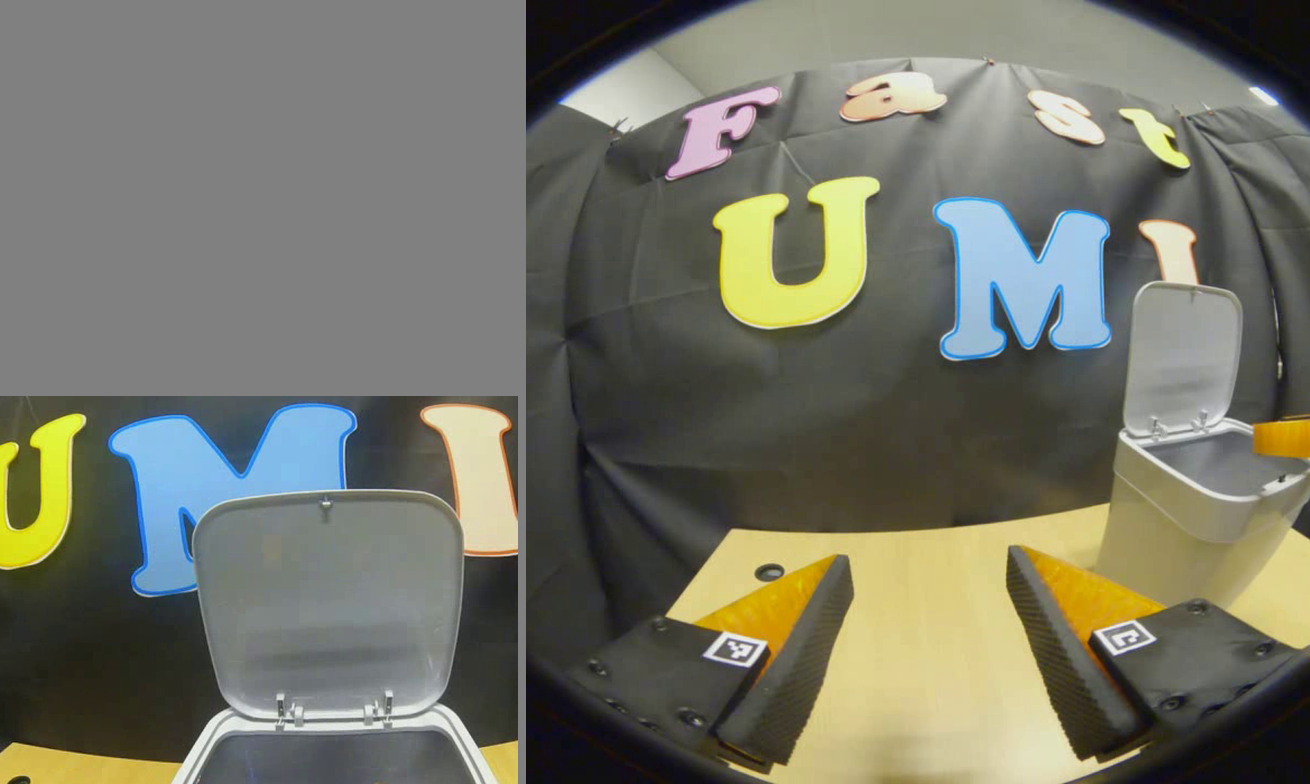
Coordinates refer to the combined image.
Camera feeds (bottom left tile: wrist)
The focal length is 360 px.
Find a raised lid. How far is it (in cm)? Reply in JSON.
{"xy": [326, 600], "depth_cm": 25.7}
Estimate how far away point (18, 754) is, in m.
0.566
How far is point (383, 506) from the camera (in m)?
0.218
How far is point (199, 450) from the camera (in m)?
0.440
